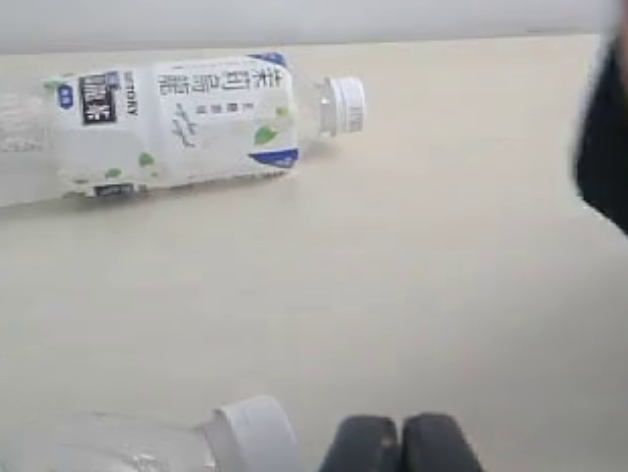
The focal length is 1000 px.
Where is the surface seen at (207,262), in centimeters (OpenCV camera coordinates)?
(-5.0, 1.2, 48.2)

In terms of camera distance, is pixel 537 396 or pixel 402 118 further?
pixel 402 118

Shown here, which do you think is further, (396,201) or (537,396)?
(396,201)

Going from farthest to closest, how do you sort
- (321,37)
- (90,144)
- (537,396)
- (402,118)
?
(321,37), (402,118), (90,144), (537,396)

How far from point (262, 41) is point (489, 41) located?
0.158m

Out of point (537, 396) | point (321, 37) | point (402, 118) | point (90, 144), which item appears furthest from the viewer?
point (321, 37)

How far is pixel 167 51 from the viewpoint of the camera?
70.5cm

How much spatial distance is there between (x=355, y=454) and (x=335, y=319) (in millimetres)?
335

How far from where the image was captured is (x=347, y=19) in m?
0.688

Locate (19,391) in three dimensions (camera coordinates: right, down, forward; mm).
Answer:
(-118, 63, 418)

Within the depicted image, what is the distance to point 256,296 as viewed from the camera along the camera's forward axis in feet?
1.499

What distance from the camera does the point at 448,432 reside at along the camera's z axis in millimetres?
112

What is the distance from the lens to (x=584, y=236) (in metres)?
0.475

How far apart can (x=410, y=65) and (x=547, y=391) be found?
31.0cm

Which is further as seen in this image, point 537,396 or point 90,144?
point 90,144

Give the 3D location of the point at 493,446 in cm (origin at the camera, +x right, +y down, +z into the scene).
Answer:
(6.7, 7.9, 37.2)

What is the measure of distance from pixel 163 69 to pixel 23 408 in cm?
18.4

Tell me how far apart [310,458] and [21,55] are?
434 millimetres

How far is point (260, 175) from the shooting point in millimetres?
538

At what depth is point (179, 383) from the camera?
414 mm

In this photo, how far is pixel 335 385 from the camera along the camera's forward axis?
405 millimetres

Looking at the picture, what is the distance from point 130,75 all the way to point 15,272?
0.109 meters

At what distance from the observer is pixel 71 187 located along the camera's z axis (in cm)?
51.5
